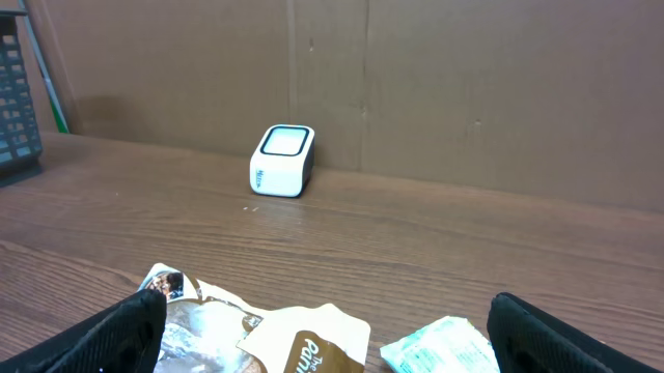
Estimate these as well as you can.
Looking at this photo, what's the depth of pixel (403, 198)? around 55.5 cm
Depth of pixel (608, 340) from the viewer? around 30.5 cm
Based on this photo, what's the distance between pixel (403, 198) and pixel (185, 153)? around 49.0 cm
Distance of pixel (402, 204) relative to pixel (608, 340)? around 29.2 cm
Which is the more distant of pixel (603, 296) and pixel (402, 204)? pixel (402, 204)
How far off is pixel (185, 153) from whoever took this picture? around 74.6 cm
